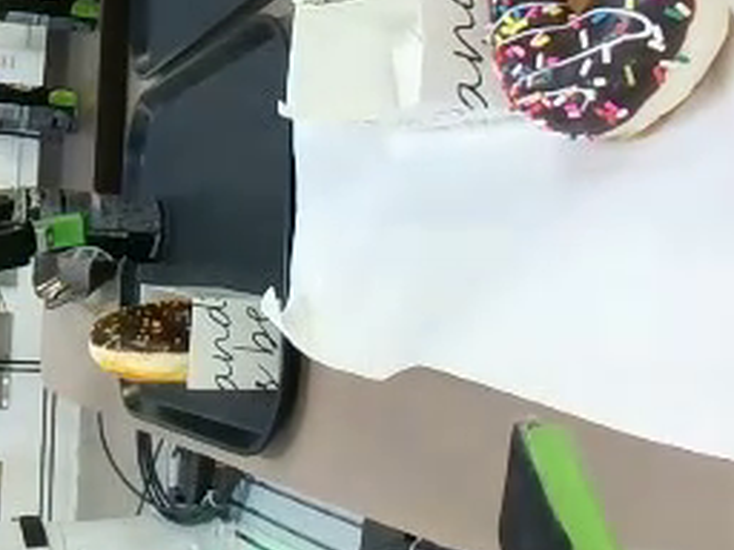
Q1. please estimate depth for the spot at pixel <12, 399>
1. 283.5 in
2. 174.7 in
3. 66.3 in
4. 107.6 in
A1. 4

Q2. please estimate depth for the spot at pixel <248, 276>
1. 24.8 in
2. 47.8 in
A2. 1

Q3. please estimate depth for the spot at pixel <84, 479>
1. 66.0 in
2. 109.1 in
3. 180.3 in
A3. 2

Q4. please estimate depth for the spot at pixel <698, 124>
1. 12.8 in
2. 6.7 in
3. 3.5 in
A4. 1

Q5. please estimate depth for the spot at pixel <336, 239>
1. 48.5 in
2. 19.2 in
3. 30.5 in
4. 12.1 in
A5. 2

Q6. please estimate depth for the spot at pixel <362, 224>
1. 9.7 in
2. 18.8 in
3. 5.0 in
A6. 2

